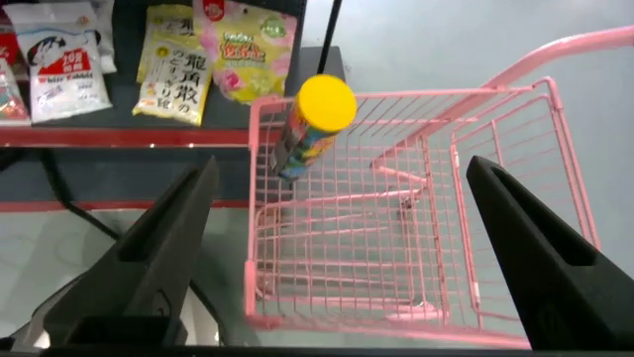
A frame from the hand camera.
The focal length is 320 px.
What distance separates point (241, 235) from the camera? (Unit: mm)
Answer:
1073
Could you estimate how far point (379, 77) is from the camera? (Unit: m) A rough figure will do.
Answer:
1.39
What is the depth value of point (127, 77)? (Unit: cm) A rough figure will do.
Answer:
65
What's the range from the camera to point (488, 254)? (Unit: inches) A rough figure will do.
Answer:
48
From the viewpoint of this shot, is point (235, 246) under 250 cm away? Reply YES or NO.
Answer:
YES.
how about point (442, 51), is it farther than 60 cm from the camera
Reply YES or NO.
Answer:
YES.
